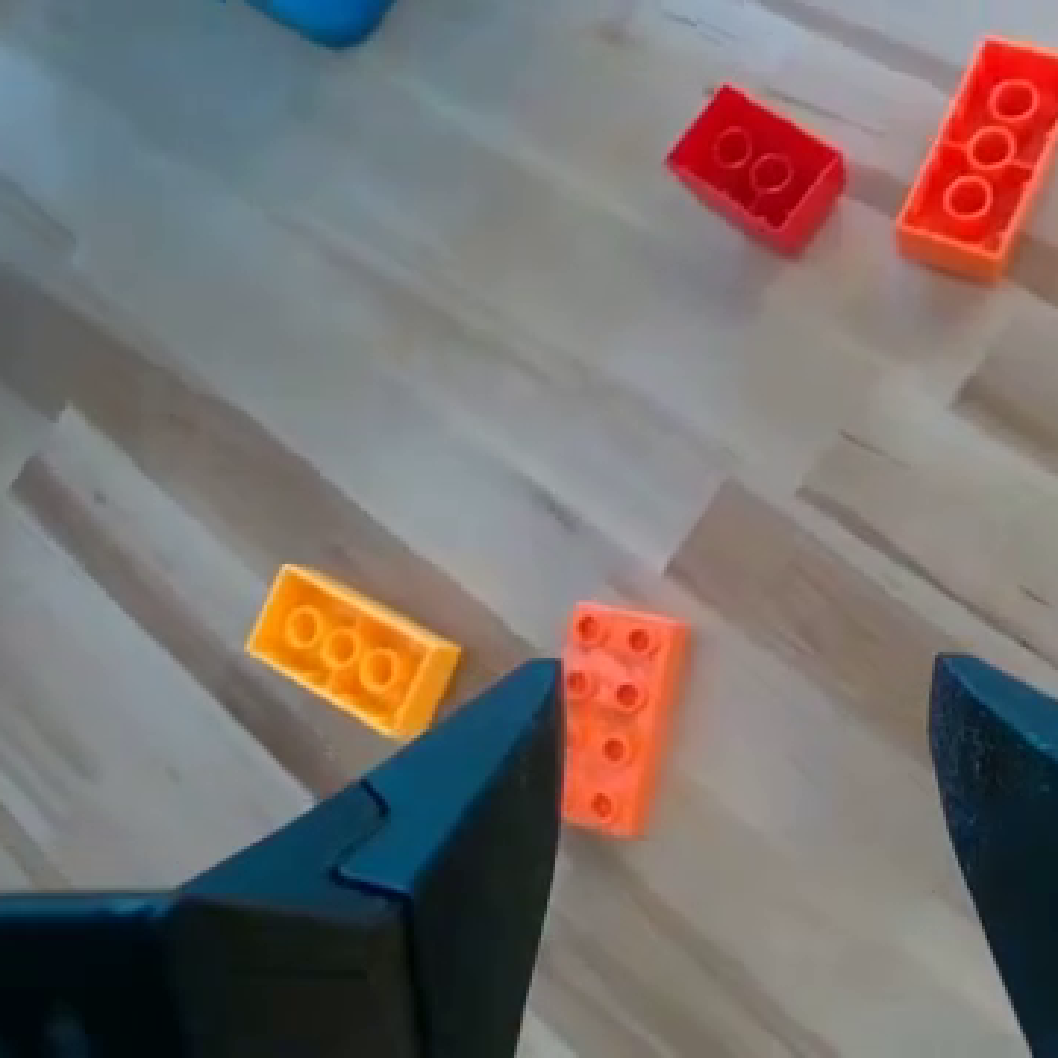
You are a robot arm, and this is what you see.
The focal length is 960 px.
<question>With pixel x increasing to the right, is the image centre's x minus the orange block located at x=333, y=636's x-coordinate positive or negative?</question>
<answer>Positive</answer>
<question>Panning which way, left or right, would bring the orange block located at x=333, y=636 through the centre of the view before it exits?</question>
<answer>Left</answer>
